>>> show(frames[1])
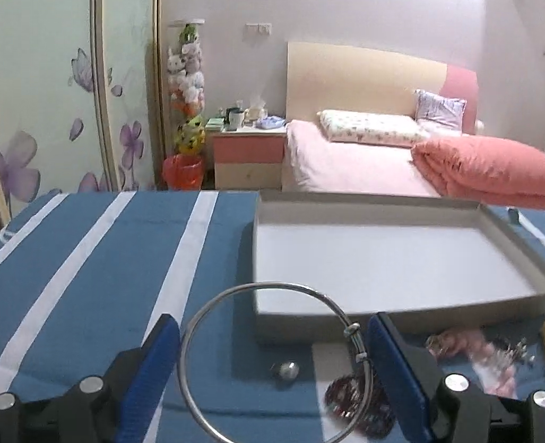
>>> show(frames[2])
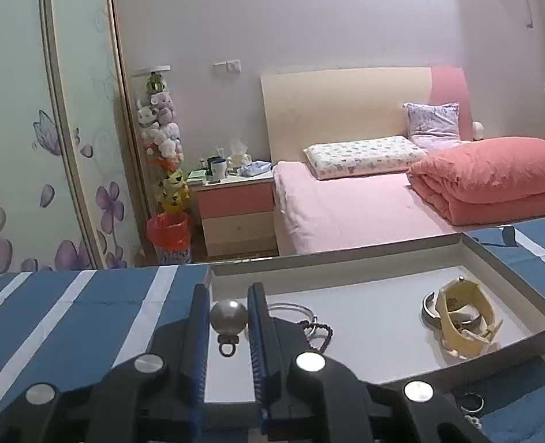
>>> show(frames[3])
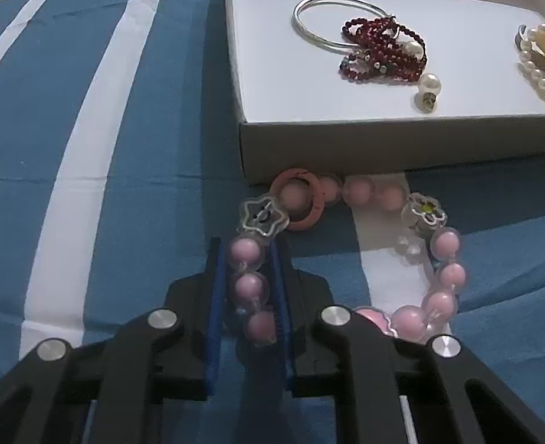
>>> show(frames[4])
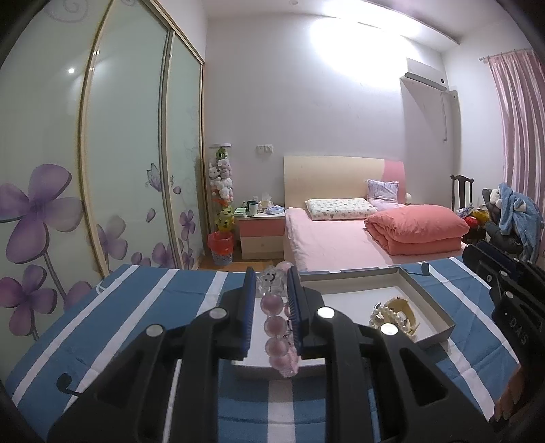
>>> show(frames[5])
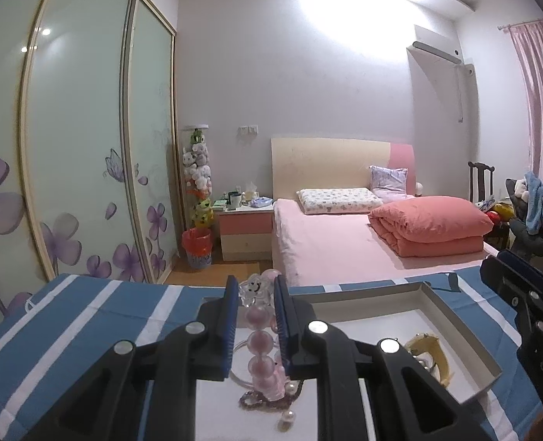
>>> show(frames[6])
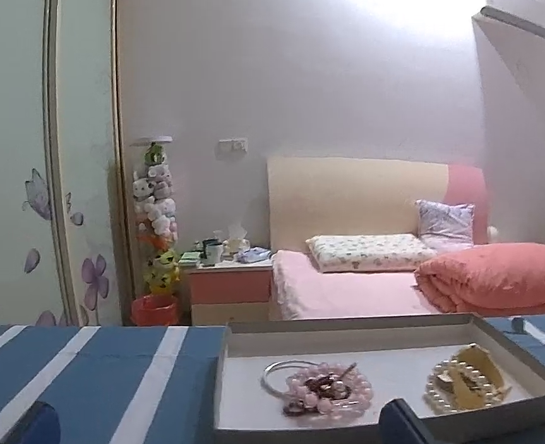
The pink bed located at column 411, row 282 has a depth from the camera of 1.72 m.
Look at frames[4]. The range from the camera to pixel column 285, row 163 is 2.14 m.
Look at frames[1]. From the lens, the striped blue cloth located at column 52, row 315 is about 0.24 m away.
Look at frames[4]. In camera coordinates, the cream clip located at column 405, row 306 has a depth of 0.27 m.
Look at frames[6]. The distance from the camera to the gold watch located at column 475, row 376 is 0.29 m.
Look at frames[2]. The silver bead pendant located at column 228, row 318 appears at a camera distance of 0.12 m.
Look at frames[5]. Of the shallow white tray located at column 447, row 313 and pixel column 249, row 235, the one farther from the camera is pixel column 249, row 235.
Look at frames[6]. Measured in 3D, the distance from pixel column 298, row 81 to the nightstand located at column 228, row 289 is 1.32 m.
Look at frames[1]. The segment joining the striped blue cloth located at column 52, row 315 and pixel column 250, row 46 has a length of 2.14 m.
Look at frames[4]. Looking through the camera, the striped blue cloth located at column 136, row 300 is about 0.34 m away.
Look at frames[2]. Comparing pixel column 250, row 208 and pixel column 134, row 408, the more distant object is pixel column 250, row 208.
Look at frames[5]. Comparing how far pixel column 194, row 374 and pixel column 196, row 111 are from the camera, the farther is pixel column 196, row 111.
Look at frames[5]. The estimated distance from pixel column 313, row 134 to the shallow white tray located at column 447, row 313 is 2.04 m.
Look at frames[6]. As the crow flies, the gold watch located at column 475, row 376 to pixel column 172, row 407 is 0.28 m.
